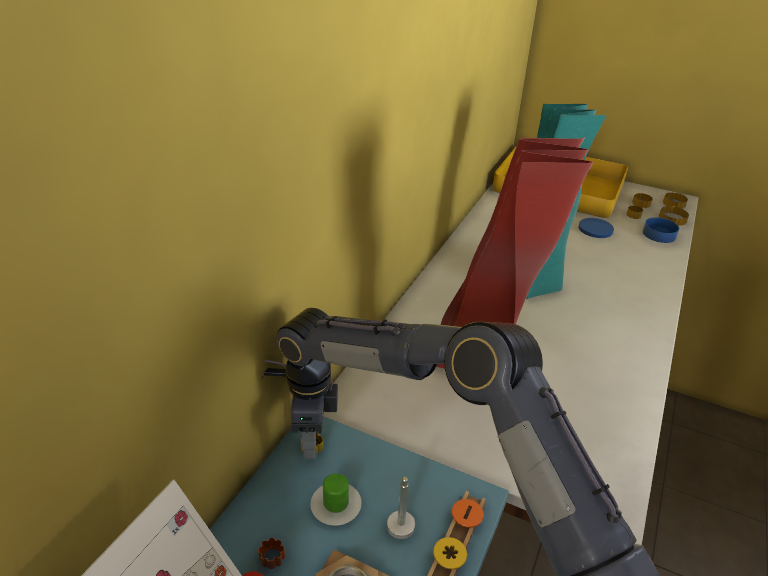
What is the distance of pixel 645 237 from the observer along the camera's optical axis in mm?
1752

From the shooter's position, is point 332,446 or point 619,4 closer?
point 332,446

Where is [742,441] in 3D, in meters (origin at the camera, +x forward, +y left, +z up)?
(2.184, -1.243, -0.532)

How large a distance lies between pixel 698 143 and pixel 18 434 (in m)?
1.922

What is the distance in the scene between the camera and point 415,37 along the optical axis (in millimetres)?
1148

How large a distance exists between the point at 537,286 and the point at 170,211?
1.011m

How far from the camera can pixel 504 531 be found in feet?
6.123

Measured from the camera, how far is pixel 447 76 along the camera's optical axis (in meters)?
1.360

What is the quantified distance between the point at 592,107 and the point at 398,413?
1.289 m

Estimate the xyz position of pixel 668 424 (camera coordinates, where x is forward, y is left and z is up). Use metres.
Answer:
(2.236, -1.010, -0.485)

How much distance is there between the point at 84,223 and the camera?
22.96 inches

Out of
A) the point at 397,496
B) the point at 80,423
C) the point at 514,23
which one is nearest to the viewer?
the point at 80,423

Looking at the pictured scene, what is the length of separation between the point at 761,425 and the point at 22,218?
244.7 cm

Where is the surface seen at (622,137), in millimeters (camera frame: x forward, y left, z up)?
(1982, -751, 474)

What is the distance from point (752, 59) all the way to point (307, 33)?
1457mm

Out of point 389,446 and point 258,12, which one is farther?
point 389,446

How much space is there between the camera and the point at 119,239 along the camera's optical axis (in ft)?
2.062

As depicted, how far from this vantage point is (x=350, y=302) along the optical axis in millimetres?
1223

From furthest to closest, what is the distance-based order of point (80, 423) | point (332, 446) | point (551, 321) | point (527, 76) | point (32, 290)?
1. point (527, 76)
2. point (551, 321)
3. point (332, 446)
4. point (80, 423)
5. point (32, 290)

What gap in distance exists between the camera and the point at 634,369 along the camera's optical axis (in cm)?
130.7

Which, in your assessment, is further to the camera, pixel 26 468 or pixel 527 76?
pixel 527 76

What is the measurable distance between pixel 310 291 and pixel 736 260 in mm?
1591

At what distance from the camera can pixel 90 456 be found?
2.228ft
